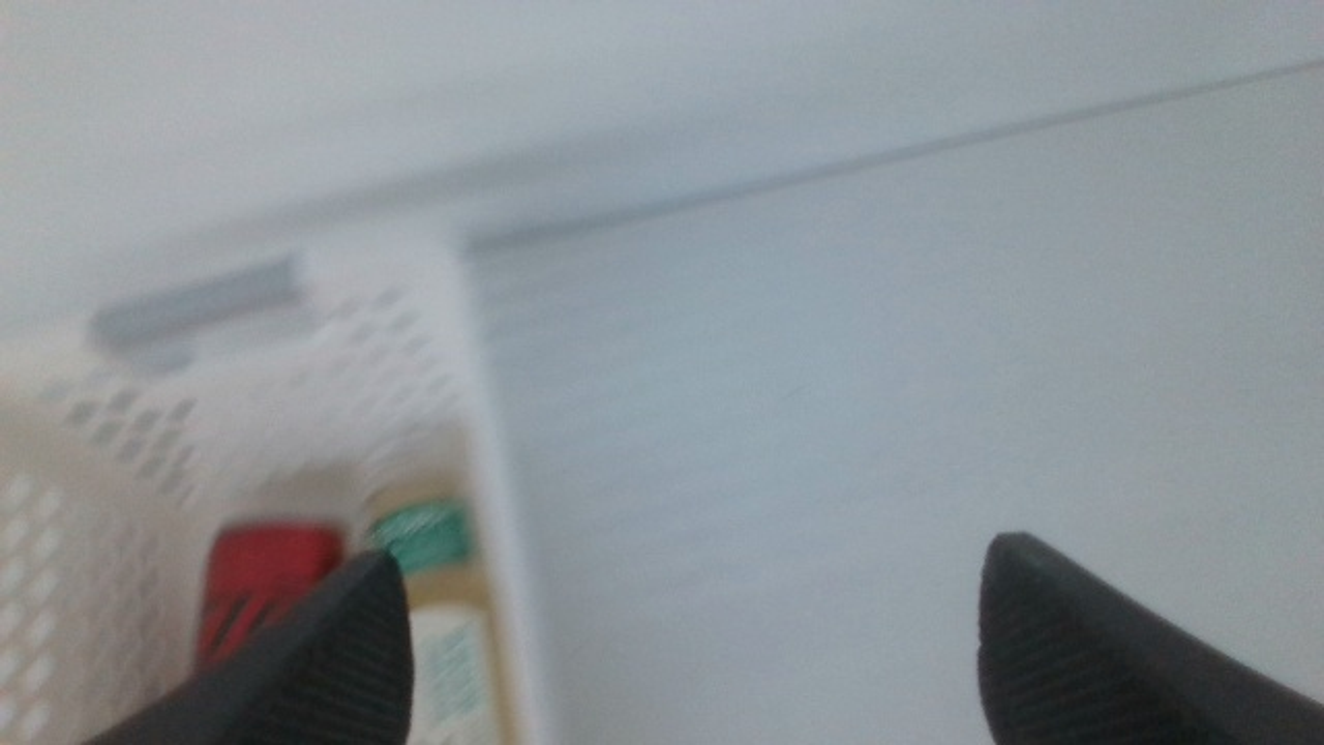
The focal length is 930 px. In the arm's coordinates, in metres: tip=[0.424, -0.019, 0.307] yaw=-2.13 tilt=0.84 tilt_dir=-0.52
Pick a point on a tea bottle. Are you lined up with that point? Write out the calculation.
Tea bottle: at (445, 663)
Going straight down, the gripper lands: below the picture
Error right in the picture: about -0.100 m
Error up in the picture: about 0.034 m
Picture right, in the arm's axes = (cos(yaw), sin(yaw)) = (cos(-2.13), sin(-2.13)) = (-0.531, -0.848)
Picture up, in the arm's axes = (-sin(yaw), cos(yaw)) = (0.848, -0.531)
Move = error right * picture right + error up * picture up = -0.100 * (-0.531, -0.848) + 0.034 * (0.848, -0.531) = (0.082, 0.067) m
New position = tip + move = (0.424, -0.019) + (0.082, 0.067) = (0.506, 0.048) m
Distance to move = sqrt(0.082^2 + 0.067^2) = 0.106 m
Lined up (within 0.02 m)? 0.106 >= 0.02, so no
